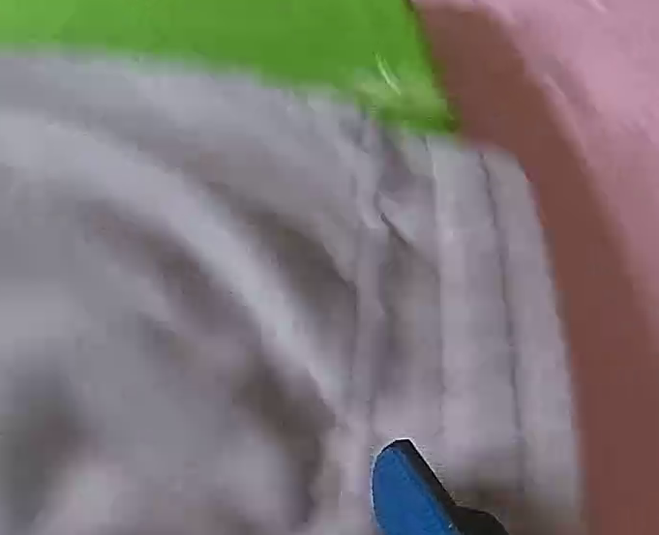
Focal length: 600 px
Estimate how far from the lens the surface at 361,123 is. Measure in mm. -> about 223 millimeters
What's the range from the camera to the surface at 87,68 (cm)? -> about 21.9 centimeters
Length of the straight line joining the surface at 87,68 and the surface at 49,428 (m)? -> about 0.149 meters
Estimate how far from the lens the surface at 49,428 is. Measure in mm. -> about 139 millimeters
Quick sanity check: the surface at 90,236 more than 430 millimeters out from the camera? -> no
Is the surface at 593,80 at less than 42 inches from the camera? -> yes
